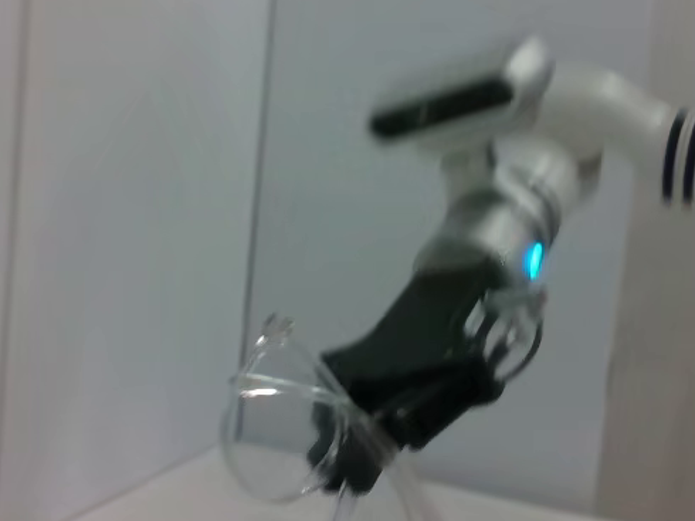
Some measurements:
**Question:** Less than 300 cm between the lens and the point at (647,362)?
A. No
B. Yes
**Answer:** B. Yes

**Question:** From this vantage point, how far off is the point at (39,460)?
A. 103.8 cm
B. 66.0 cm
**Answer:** B. 66.0 cm

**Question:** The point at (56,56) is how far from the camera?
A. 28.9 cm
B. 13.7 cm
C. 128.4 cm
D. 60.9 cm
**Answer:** D. 60.9 cm

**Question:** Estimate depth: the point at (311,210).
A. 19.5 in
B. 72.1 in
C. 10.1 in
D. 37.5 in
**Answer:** D. 37.5 in

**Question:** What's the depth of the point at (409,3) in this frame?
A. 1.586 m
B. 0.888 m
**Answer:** B. 0.888 m

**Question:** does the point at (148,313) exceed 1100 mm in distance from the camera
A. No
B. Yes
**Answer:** A. No

